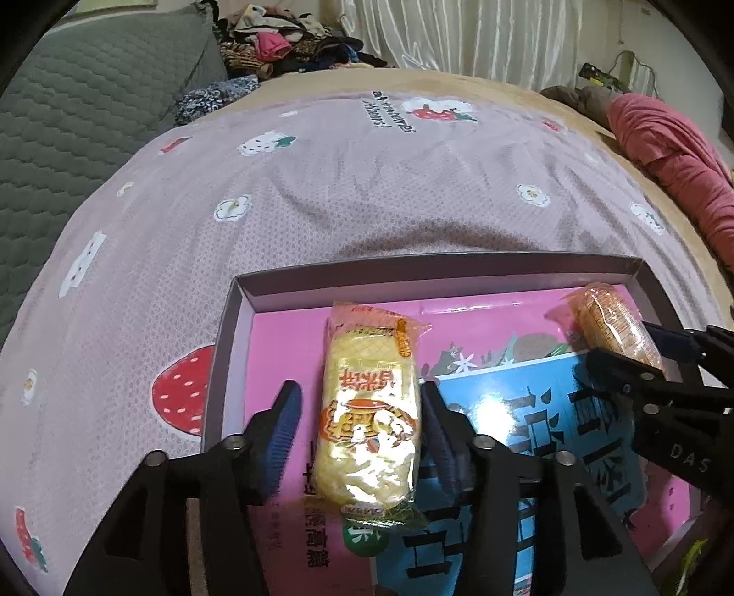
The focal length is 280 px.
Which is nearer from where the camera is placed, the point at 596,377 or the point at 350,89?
the point at 596,377

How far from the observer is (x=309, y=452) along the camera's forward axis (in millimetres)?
119

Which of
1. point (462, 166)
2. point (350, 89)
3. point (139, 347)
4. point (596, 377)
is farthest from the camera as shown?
point (350, 89)

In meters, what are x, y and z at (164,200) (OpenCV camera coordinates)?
(-0.220, -0.126, 0.239)

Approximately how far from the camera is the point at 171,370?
139mm

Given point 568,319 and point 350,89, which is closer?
point 568,319

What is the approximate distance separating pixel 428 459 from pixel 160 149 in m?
0.602

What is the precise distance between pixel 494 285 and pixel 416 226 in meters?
0.064

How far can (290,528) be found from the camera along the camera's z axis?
0.097 meters

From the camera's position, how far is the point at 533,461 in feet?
0.221

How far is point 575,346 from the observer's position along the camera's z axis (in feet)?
0.456

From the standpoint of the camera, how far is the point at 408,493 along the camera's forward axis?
9.0 cm

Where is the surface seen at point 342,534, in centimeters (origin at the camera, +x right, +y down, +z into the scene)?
(-0.9, 9.6, 9.6)

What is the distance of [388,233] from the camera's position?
180 millimetres

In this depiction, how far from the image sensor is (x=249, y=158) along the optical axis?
0.881 feet

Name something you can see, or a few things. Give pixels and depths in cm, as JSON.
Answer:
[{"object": "shallow grey box", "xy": [239, 321], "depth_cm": 13.8}]

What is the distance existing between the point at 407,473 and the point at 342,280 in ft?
0.324

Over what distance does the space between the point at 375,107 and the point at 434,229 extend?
35.4 centimetres
